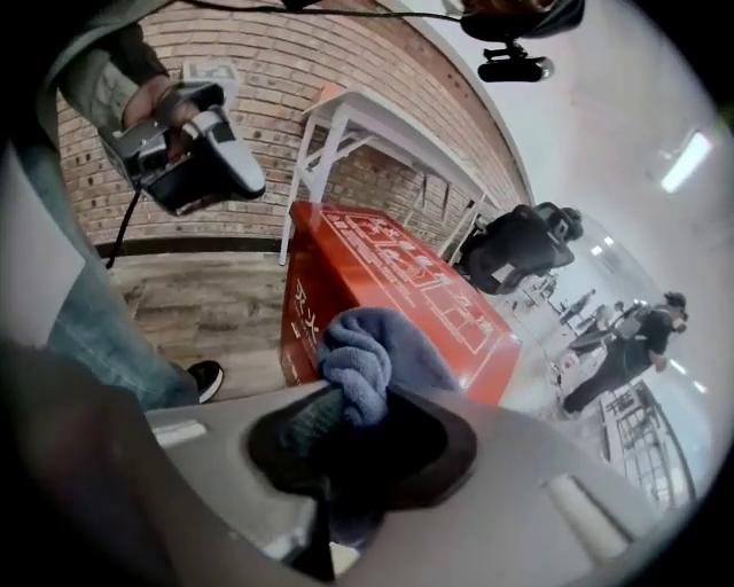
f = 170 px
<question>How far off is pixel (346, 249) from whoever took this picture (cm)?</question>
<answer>about 19.1 centimetres</answer>
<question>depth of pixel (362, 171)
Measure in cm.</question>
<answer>about 87.0 centimetres</answer>
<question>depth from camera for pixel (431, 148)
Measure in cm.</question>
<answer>about 37.2 centimetres</answer>
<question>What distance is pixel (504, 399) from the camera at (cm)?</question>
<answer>about 79.9 centimetres</answer>
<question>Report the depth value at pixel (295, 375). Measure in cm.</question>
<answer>about 40.7 centimetres</answer>
